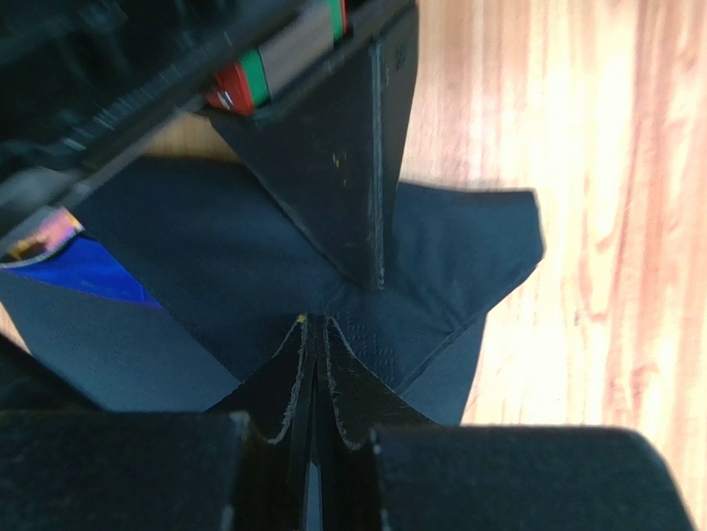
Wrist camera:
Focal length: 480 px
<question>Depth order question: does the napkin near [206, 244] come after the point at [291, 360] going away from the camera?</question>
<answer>yep</answer>
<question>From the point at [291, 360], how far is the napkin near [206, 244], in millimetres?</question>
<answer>75 mm</answer>
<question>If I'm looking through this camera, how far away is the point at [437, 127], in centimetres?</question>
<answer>15.9 cm</answer>
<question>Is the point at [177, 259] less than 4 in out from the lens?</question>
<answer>nope</answer>
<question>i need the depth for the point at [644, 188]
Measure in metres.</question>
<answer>0.160 m</answer>
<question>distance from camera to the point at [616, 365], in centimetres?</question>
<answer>16.7 cm</answer>
